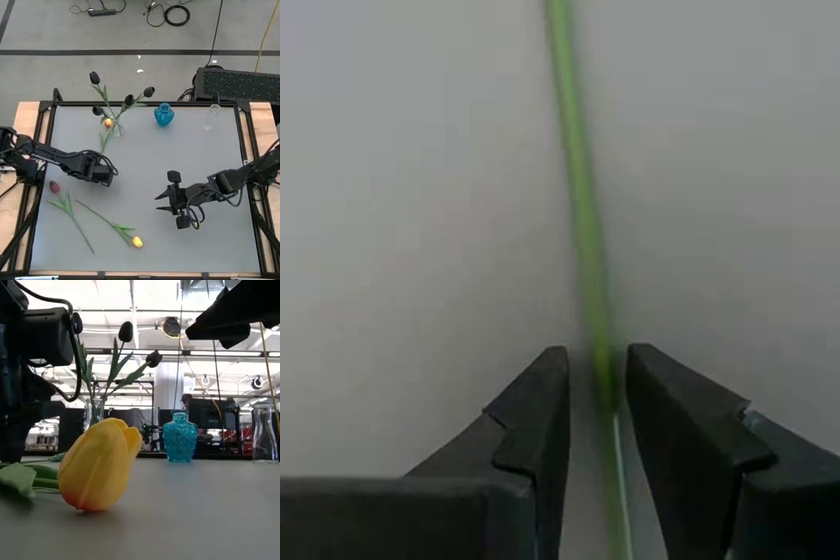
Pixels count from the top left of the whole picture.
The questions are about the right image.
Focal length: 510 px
<question>From the wrist camera view, how far is the thin green stem near column 580, row 185 from the fingertips? Roughly is fine.</question>
<answer>I'd put it at 4 cm.</answer>
